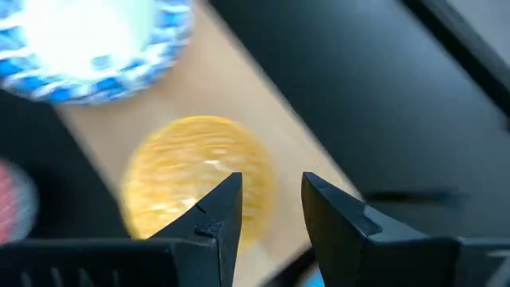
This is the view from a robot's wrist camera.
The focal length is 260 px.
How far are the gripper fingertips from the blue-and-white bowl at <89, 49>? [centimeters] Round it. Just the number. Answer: 26
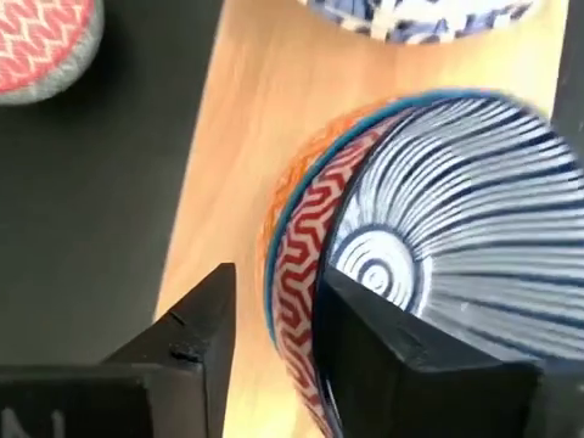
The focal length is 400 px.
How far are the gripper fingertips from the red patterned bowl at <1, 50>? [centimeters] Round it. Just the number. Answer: 21
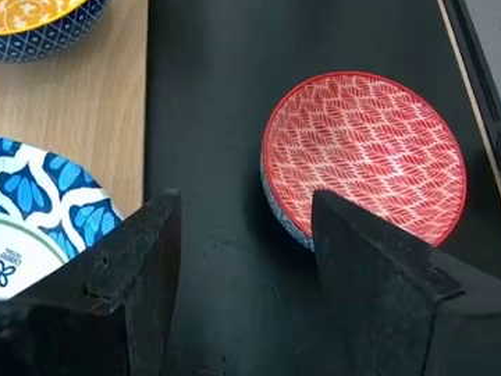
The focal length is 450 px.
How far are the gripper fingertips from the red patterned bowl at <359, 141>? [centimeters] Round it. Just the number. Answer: 23
